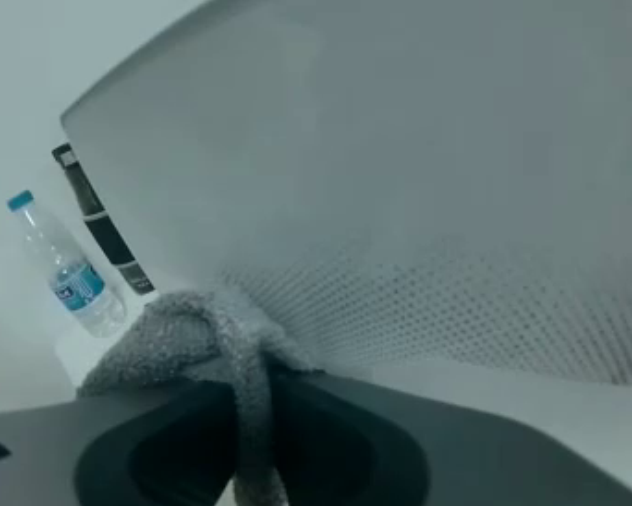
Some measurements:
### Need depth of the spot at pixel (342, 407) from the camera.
Depth: 2.9 in.

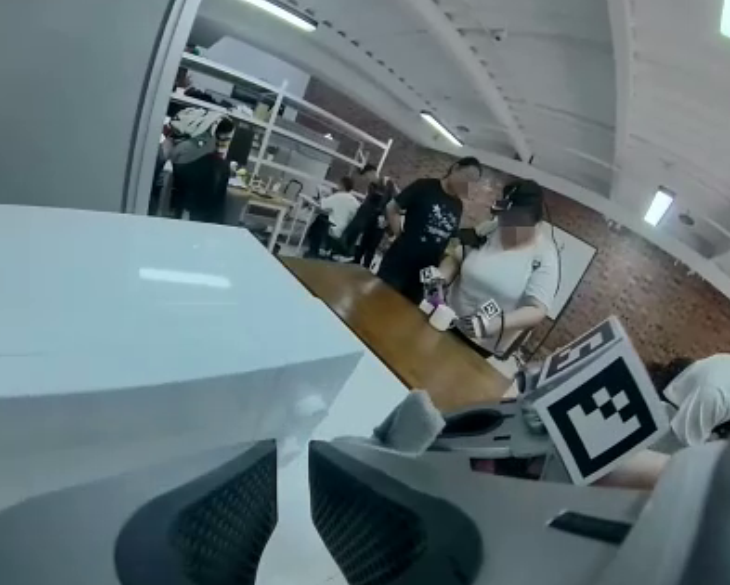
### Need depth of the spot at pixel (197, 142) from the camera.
Depth: 46.1 in.

